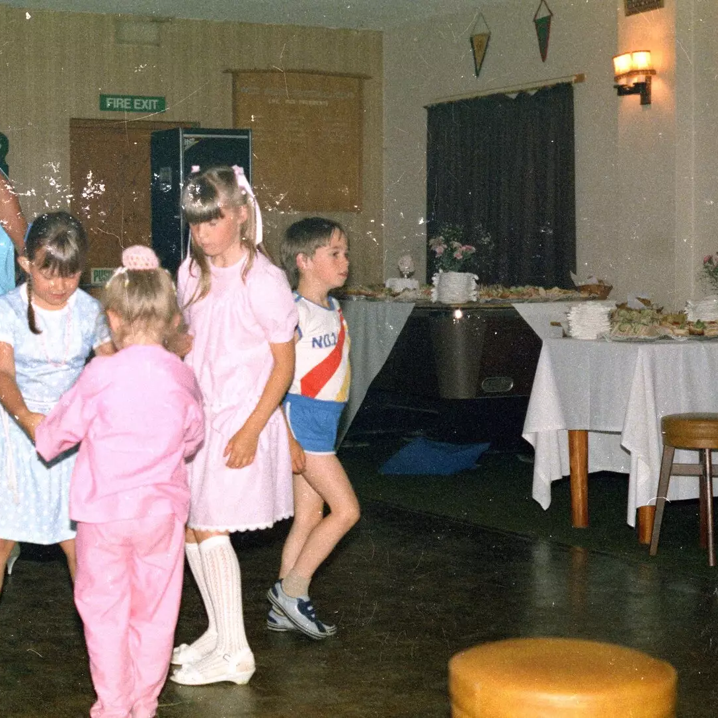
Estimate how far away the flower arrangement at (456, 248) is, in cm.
742.6
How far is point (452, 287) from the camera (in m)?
6.18
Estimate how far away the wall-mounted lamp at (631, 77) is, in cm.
766.0
